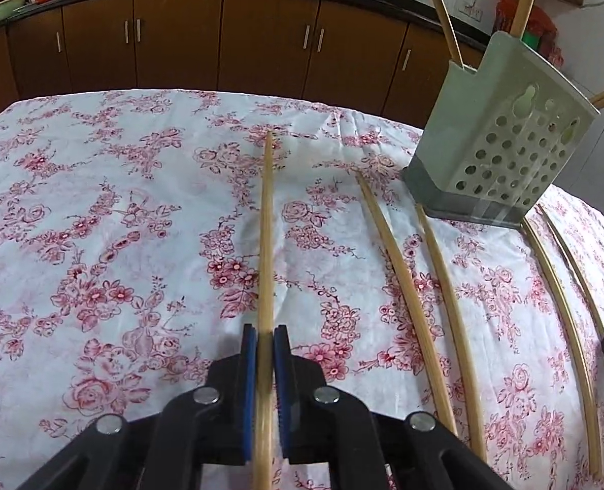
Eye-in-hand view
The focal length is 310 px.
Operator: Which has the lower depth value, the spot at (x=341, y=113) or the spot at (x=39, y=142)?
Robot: The spot at (x=39, y=142)
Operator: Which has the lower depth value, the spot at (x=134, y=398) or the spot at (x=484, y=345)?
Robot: The spot at (x=134, y=398)
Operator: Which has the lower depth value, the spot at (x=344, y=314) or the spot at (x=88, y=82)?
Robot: The spot at (x=344, y=314)
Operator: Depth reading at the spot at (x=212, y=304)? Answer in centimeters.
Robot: 13.5cm
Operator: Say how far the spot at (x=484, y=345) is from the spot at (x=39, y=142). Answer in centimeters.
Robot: 36.7cm
